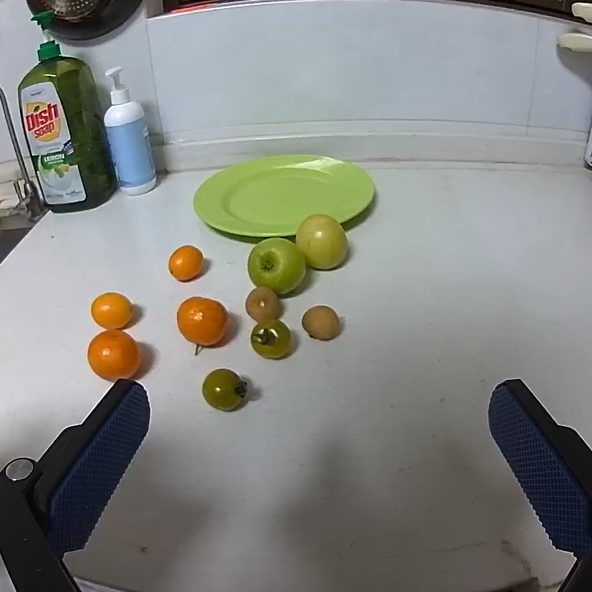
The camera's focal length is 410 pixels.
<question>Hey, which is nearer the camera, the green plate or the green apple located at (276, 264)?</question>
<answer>The nearer one is the green apple.</answer>
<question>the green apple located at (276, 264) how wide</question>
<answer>I'd say 0.052 m.</answer>
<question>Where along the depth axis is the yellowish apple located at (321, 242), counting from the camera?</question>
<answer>0.376 m.</answer>
